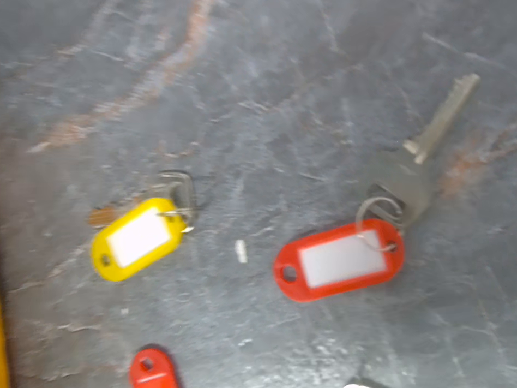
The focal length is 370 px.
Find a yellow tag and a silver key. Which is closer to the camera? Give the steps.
Yellow tag: at (139, 238), depth: about 15.4 cm
Silver key: at (397, 172), depth: about 12.9 cm
Compare the depths: 12.9 < 15.4
Answer: silver key
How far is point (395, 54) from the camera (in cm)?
12.7
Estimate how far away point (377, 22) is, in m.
0.128
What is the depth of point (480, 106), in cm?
12.1
